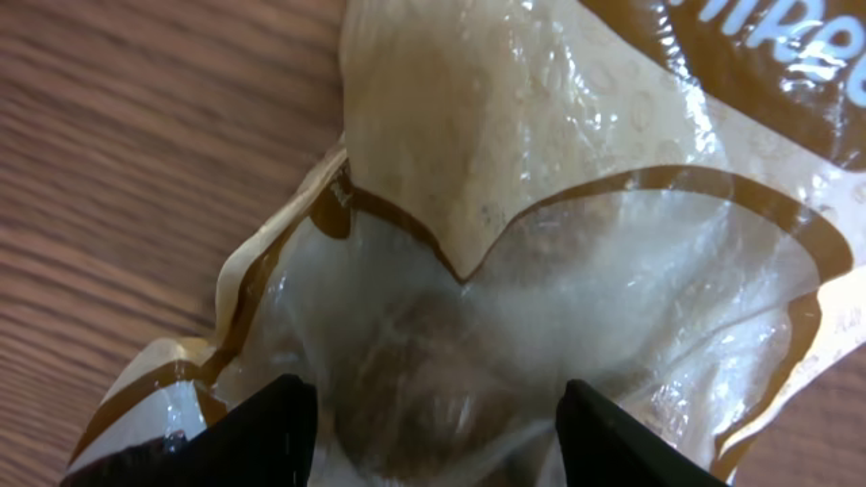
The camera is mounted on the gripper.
Query: How far forward along the approach axis does the PanTree pouch sit relative to the gripper's fingertips? Answer in a sentence.
Result: The approach-axis offset between the TCP and the PanTree pouch is 2.4cm.
Query: What lateral offset do the fingertips have to make up to be aligned with the PanTree pouch? Answer in a sentence.
Result: Measured sideways from the fingers, the position of the PanTree pouch is 3.4cm right.
Query: How much higher or lower than the tool line is the PanTree pouch, as seen by the wrist camera? Answer in a sentence.
Result: In the gripper's frame, the PanTree pouch sits relative to its pointing line, up or down, at 3.4cm up.
